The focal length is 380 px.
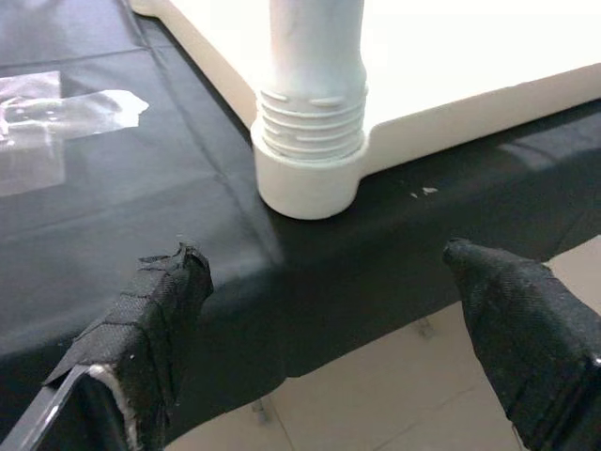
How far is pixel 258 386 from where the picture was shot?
229mm

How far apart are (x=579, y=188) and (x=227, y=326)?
26.7 cm

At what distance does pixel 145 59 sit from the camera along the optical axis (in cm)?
33.4

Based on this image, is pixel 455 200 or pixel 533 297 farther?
pixel 455 200

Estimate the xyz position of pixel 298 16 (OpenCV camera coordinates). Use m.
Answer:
(-0.001, -0.076, 0.134)

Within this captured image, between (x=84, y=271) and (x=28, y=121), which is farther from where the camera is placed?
(x=28, y=121)

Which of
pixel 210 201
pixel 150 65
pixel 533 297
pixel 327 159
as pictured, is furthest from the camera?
pixel 150 65

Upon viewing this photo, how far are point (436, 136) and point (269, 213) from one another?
11.9 cm

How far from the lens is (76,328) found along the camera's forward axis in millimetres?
165

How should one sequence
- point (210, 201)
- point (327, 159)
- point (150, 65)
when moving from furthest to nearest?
point (150, 65) → point (210, 201) → point (327, 159)

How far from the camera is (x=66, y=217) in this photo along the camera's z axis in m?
0.205

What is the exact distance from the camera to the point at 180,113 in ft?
0.910

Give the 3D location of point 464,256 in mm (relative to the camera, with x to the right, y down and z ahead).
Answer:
(40, 7, 94)

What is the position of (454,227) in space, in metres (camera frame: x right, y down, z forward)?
(0.094, -0.002, 0.234)

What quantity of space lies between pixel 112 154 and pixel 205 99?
8.6 cm

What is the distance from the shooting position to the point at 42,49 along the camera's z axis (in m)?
0.341

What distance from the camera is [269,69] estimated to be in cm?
15.1

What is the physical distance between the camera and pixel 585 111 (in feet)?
0.974

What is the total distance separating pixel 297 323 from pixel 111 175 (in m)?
0.142

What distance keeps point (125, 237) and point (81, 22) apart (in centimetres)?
31.7

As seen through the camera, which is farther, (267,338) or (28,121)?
(28,121)

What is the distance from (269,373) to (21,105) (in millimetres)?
258

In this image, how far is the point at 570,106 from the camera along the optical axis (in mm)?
294
